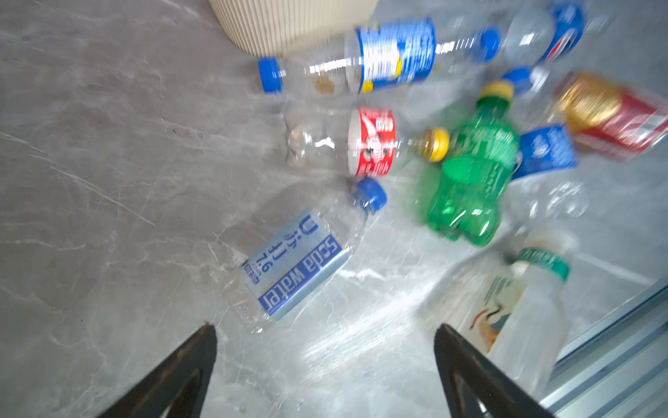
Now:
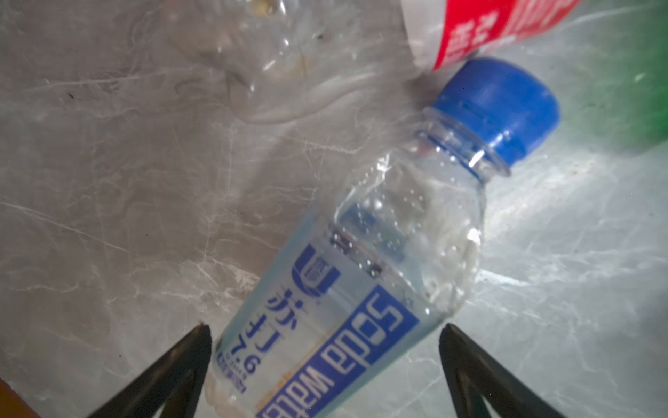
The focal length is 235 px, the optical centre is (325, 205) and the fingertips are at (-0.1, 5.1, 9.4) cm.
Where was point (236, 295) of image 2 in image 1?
[228, 269]
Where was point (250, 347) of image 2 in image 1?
[269, 257]
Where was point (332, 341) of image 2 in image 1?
[309, 255]
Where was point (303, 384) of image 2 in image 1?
[290, 277]
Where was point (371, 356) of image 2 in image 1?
[323, 263]
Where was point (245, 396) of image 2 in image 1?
[257, 286]
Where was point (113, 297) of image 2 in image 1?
[116, 260]
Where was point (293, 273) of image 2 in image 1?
[299, 225]
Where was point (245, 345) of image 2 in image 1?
[266, 257]
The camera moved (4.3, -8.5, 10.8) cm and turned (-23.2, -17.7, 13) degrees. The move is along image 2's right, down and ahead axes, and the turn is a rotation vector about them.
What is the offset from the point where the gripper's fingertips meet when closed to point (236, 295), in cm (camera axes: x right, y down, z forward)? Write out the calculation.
In image 1: (228, 269)
Lens distortion: small
Corrected for the turn = (228, 269) rotated by (23.2, 17.7, -13) degrees = (312, 181)
Shift in y = 181 - 295 = -114 px
Pixels from centre = 181 - 205 = -24 px
Depth = (focal length × move down - pixels from centre × move ahead) / shift = (235 × (-8.5) - (-24) × 10.8) / (-114) = (-1997.5 - (-259.2)) / (-114) = -1738.3 / (-114) = 15.2 cm
Right of the camera ≈ -5.9 cm
Down from the camera ≈ 5.5 cm
Offset = (right, down, depth) - fingertips = (-5.9, 5.5, 15.2) - (-0.1, 5.1, 9.4) = (-5.8, 0.4, 5.8) cm
Between the fingers? no
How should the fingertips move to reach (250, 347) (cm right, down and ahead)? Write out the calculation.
In image 1: (269, 257)
Lens distortion: small
Corrected for the turn = (269, 257) rotated by (23.2, 17.7, -13) degrees = (345, 163)
Shift in y = 163 - 347 = -184 px
Pixels from centre = 163 - 205 = -42 px
Depth = (focal length × move down - pixels from centre × move ahead) / shift = (235 × (-8.5) - (-42) × 10.8) / (-184) = (-1997.5 - (-453.6)) / (-184) = -1543.9 / (-184) = 8.4 cm
Right of the camera ≈ -2.7 cm
Down from the camera ≈ 4.8 cm
Offset = (right, down, depth) - fingertips = (-2.7, 4.8, 8.4) - (-0.1, 5.1, 9.4) = (-2.6, -0.3, -1.0) cm
Between the fingers? maybe
